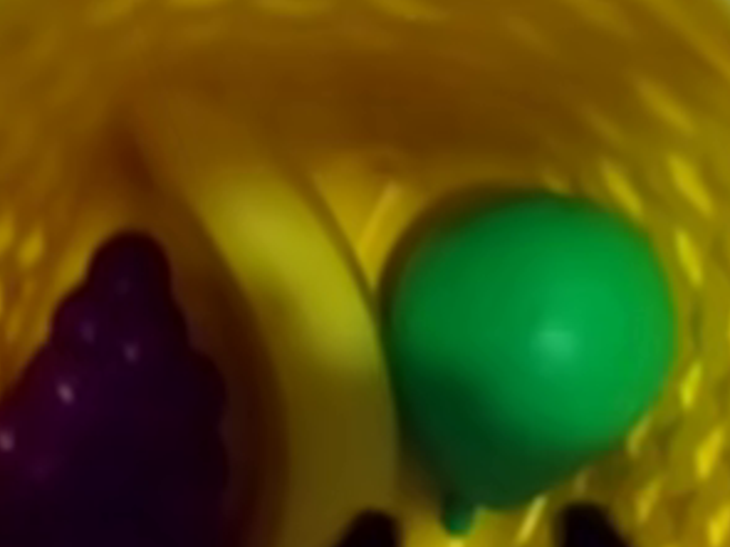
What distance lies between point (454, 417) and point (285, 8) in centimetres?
9.0

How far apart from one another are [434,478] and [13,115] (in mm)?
130

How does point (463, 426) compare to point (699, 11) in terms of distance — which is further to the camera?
point (463, 426)

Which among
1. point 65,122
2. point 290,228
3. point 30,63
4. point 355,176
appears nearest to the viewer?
point 30,63

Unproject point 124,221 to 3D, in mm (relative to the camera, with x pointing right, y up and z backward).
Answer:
(-48, 11, -189)

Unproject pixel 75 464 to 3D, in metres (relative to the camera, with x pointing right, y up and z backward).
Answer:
(-0.052, -0.033, -0.164)

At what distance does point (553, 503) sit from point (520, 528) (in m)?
0.011

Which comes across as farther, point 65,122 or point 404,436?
point 404,436

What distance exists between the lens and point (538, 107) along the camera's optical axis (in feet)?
0.681

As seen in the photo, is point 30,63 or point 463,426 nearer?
point 30,63

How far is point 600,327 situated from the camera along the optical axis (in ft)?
0.634

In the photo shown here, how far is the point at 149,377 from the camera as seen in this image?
17.2cm

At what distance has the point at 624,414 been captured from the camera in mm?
202

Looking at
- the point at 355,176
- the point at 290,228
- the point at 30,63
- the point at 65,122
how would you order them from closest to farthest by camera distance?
1. the point at 30,63
2. the point at 65,122
3. the point at 290,228
4. the point at 355,176

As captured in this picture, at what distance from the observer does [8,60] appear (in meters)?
0.128

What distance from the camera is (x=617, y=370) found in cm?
19.6

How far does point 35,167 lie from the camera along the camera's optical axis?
159 millimetres

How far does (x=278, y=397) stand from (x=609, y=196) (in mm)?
88

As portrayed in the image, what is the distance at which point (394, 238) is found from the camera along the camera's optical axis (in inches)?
8.77

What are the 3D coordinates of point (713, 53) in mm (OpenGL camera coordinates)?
(60, 40, -159)

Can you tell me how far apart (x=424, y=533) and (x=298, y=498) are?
0.168 feet

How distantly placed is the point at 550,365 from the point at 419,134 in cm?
6.2

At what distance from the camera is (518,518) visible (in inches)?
9.44
